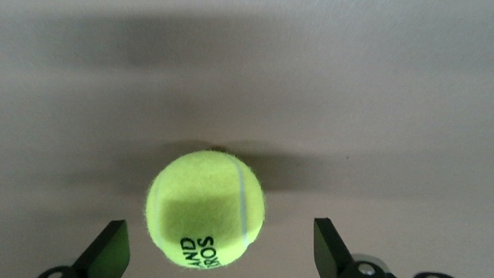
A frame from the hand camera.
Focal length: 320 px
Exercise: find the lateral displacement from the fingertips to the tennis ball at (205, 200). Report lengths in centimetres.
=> left: 0.8 centimetres
